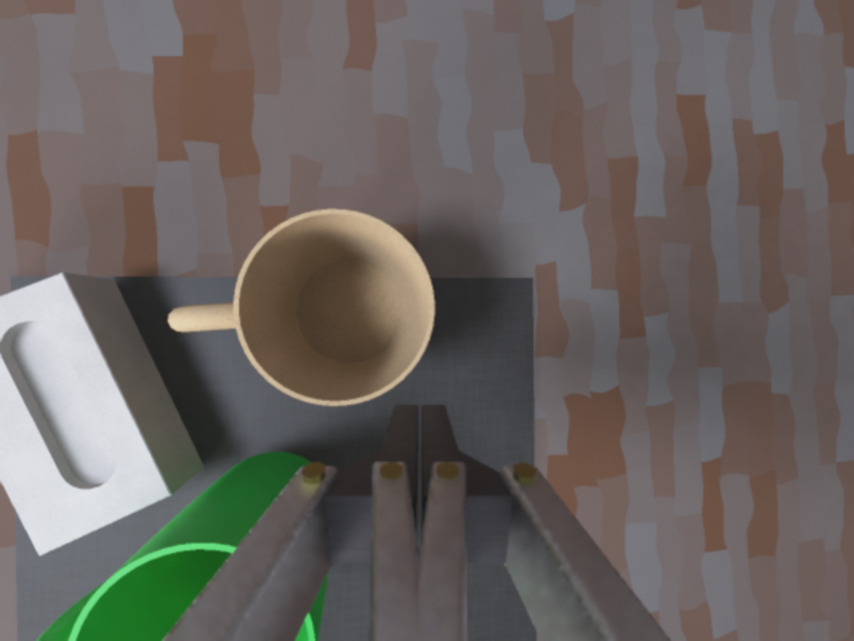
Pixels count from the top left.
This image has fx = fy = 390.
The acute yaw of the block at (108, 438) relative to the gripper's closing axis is 66 degrees.
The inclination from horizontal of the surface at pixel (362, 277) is 0 degrees.
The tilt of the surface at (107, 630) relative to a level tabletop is 89 degrees.
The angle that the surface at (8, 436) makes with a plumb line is 90 degrees.
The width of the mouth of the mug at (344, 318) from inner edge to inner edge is 6.8 centimeters.
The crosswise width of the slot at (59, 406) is 2.3 centimeters.
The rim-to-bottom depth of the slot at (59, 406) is 0.5 centimeters.
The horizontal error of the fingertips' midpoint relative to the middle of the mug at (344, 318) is 4.4 centimeters.
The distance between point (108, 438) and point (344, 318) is 11.4 centimeters.
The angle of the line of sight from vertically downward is 7 degrees.
